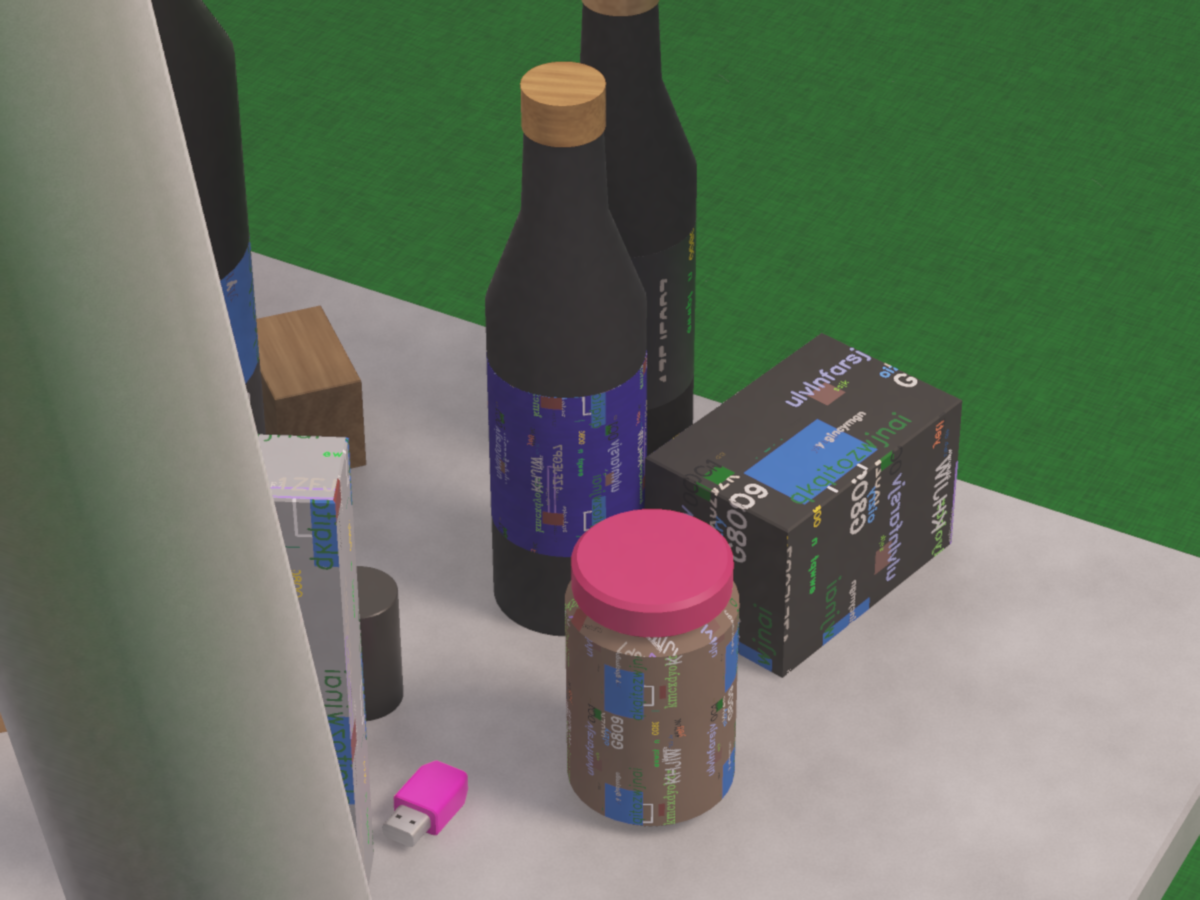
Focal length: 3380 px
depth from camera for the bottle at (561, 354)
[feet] 4.0
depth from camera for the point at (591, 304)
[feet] 4.0
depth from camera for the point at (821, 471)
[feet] 4.2
